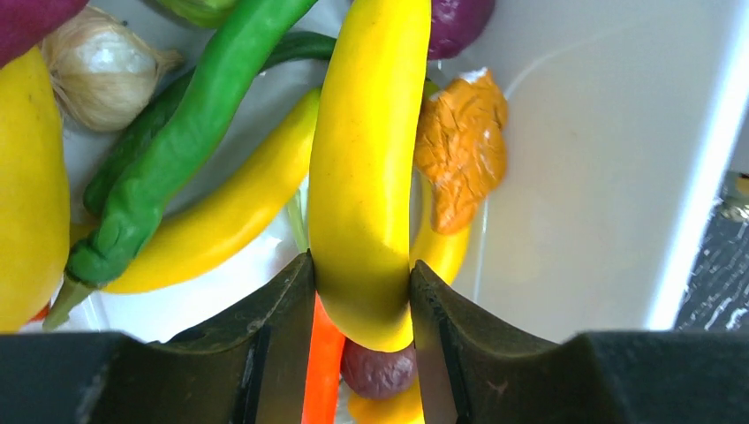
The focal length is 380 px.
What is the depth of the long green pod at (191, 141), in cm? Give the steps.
Actual size ≈ 2.0 cm
Edge pixels: (166, 124), (209, 154)
Apparent size = √((209 - 166)² + (154 - 124)²) = 52 px
Distance from the camera = focal length · actual size / apparent size = 380 · 2.0 / 52 = 14.6 cm
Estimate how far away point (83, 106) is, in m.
0.152
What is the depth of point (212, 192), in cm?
21.2
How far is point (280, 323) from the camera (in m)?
0.087
